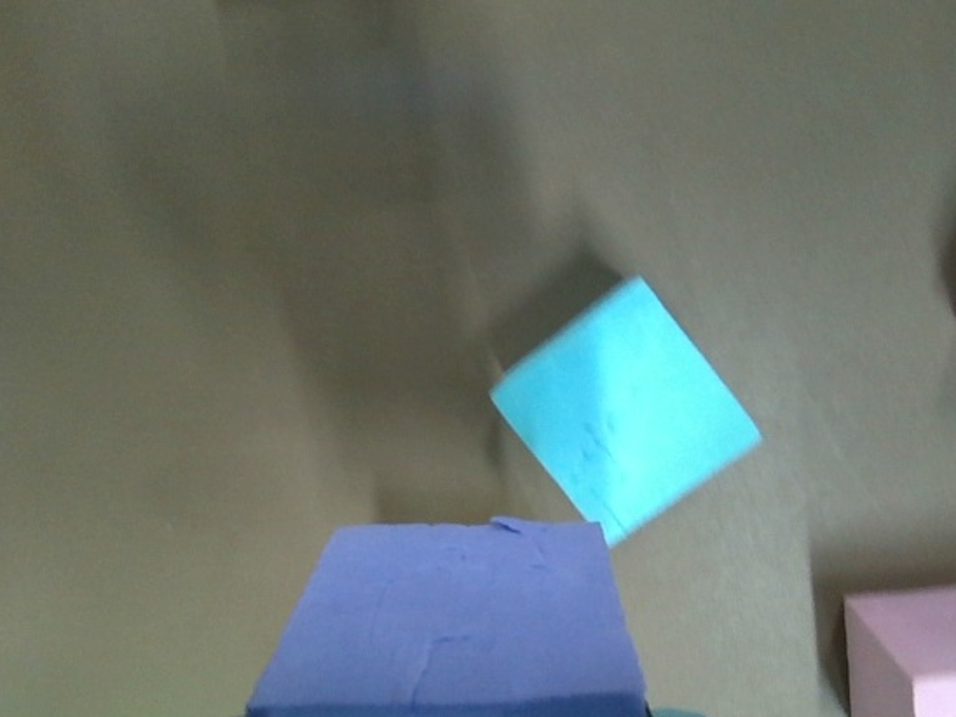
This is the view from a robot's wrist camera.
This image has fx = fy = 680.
Suppose someone rolled the purple block located at (449, 662) directly at the light blue block located at (620, 405). Would it head toward the right or left of the photo? Answer: right
Sweeping your eyes across this photo in one direction, from which side, right or left, should you start so that the light blue block located at (620, 405) is seen before the purple block located at (449, 662)? Answer: right
